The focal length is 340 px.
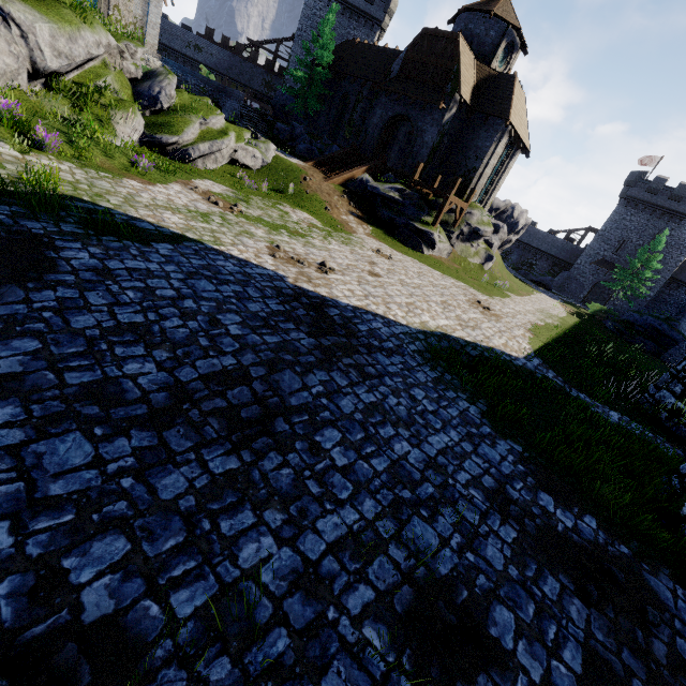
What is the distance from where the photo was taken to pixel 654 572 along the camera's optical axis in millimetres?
5254

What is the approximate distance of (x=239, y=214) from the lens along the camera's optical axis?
1229 cm

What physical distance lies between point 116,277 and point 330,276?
584 centimetres

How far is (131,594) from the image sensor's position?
2621mm

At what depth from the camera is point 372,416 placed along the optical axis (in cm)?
563

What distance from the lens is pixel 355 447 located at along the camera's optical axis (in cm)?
492

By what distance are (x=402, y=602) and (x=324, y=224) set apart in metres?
16.7

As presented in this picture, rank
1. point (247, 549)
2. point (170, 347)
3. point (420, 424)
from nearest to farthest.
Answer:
1. point (247, 549)
2. point (170, 347)
3. point (420, 424)

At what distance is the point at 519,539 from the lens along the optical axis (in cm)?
472

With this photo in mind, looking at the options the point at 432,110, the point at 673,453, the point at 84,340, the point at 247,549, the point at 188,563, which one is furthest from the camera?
the point at 432,110

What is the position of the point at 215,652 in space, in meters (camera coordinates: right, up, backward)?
(-0.94, -2.28, -2.53)

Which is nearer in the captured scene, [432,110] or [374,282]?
[374,282]

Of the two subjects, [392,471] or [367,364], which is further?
[367,364]

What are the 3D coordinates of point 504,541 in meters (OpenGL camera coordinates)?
(2.15, -2.65, -4.58)

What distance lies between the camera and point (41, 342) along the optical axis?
4160mm

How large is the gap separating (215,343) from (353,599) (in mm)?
3849

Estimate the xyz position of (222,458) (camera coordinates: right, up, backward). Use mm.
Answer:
(-1384, -1323, -3938)

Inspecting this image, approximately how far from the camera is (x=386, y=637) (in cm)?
306

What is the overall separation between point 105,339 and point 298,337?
302cm

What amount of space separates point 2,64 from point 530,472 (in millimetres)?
17188

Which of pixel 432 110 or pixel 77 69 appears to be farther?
pixel 432 110

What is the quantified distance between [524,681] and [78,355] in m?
5.88

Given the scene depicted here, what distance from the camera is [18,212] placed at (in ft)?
19.9
